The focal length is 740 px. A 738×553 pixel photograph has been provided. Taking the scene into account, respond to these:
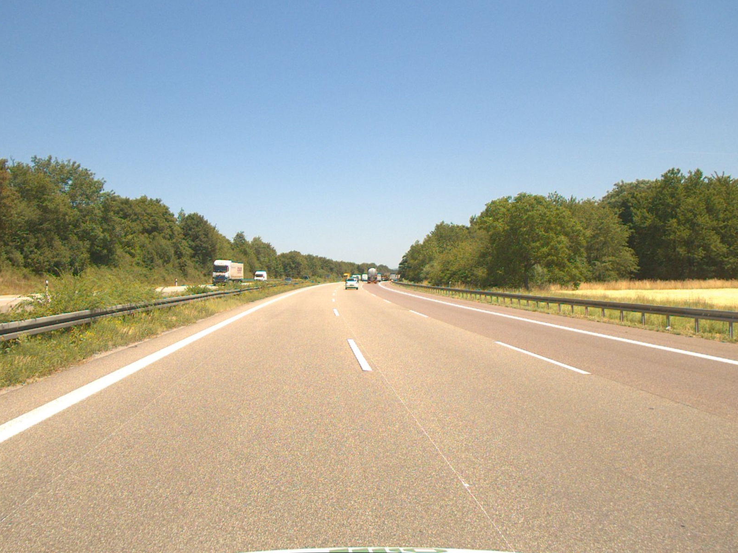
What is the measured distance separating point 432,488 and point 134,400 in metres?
4.91

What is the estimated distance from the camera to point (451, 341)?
1909cm

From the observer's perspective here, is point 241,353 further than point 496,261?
No

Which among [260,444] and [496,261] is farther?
[496,261]

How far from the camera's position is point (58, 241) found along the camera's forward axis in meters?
78.3

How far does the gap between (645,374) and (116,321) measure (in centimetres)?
1188

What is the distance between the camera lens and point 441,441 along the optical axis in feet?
23.7

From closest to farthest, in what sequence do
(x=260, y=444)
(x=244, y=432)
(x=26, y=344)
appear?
(x=260, y=444) → (x=244, y=432) → (x=26, y=344)

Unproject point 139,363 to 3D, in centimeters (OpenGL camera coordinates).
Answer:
(-406, -148, -1311)

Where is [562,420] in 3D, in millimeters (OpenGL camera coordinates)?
(2175, -1553, -8470)

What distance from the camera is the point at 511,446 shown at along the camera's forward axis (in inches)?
279

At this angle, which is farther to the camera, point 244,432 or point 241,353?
point 241,353

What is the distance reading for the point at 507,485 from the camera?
18.6ft

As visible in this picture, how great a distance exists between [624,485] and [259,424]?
3.77 metres

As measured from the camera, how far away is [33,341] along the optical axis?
41.1 feet

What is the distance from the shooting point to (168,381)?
35.7 ft

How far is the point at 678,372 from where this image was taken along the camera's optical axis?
1336 cm

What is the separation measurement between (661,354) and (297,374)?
356 inches

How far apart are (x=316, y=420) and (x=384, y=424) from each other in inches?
30.5

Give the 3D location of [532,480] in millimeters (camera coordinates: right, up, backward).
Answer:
(1283, -1529, -5894)

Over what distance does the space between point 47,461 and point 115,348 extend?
399 inches

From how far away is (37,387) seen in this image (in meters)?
10.1

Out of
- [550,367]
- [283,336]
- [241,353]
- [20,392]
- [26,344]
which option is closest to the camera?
[20,392]
